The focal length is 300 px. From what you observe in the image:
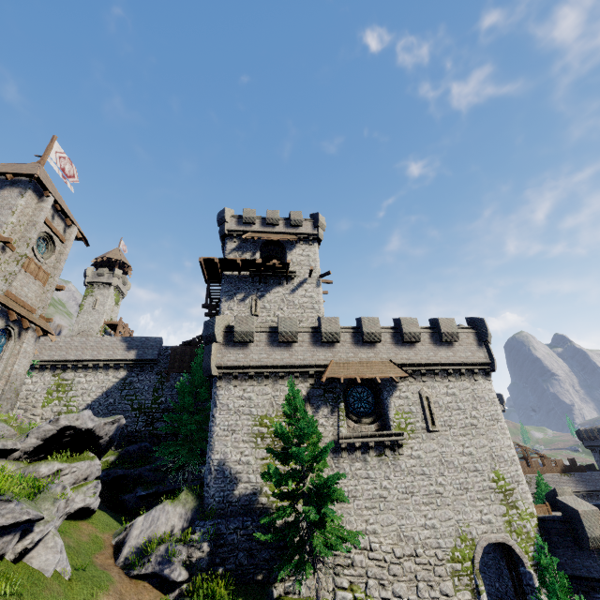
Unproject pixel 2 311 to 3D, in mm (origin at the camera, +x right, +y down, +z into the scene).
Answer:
(-18402, 724, 18547)

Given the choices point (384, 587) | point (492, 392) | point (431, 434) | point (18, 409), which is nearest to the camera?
point (384, 587)

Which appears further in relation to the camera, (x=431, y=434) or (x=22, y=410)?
(x=22, y=410)

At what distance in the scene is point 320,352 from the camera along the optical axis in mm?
20703

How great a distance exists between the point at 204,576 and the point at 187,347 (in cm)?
2260

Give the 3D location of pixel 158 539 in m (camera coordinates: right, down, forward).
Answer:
(-6.86, 11.65, 14.59)

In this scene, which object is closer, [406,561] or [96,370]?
[406,561]

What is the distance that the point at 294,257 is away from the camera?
103 ft

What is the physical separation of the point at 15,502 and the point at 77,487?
8887mm

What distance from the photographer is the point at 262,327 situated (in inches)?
832

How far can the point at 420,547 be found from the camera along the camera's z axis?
54.2ft

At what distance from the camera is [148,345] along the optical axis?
32.5 m

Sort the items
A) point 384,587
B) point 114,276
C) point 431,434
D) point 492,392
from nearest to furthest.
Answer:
point 384,587
point 431,434
point 492,392
point 114,276

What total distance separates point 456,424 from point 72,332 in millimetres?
62839

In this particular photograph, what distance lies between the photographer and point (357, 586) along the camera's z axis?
14.9 meters

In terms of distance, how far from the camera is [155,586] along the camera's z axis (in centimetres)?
1366

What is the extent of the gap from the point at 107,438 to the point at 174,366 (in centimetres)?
1151

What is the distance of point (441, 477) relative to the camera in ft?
60.1

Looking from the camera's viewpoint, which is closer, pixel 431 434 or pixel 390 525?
pixel 390 525

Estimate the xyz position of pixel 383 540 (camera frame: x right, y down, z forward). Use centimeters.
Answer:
(460, 1318, 1644)

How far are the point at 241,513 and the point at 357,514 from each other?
6.48 m

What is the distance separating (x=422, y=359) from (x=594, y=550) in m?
13.0

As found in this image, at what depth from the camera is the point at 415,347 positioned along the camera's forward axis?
21.8m
